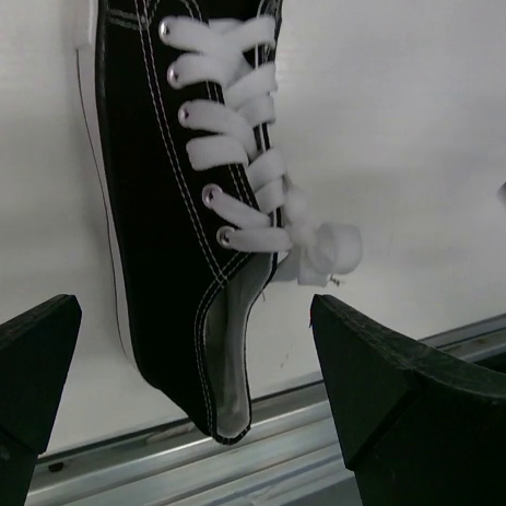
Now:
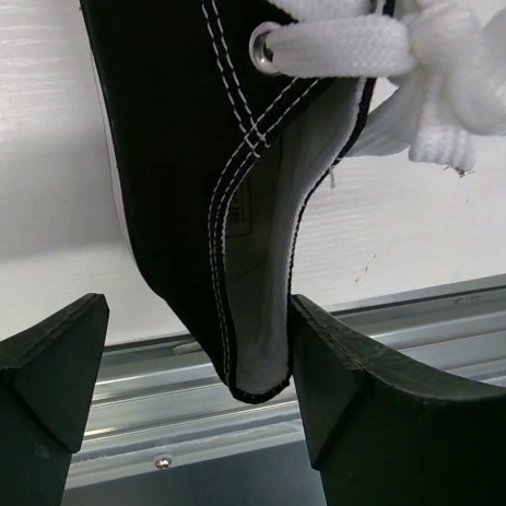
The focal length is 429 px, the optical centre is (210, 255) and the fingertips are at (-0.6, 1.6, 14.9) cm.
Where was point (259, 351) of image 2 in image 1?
[226, 411]
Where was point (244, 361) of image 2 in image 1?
[219, 417]
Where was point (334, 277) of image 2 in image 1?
[267, 363]
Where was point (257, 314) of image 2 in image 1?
[221, 388]
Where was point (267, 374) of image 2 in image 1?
[235, 424]
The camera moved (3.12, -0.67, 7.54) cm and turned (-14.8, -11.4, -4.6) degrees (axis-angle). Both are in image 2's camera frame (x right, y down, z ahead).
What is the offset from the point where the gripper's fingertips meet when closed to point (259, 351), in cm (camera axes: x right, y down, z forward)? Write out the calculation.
In image 1: (226, 411)
Lens distortion: small
Corrected for the turn = (226, 411) rotated by (14.8, 11.4, 4.6) degrees = (302, 300)
Parallax in y = 300 - 351 = -51 px
Pixels from centre = 300 - 255 = 45 px
Depth = (focal length * move down - pixels from centre * move ahead) / parallax = (429 * (-0.67) - 45 * 7.54) / (-51) = (-287.43 - 339.3) / (-51) = -626.73 / (-51) = 12.3 cm
Right of the camera = (x - centre x) * depth / focal length = (259 - 210) * 12.3 / 429 = 1.4 cm
Down from the camera = (y - centre y) * depth / focal length = (351 - 255) * 12.3 / 429 = 2.8 cm
Offset = (right, down, depth) - fingertips = (1.4, 2.8, 12.3) - (-0.6, 1.6, 14.9) = (2.0, 1.2, -2.6) cm
Is that point where the fingertips would close? maybe
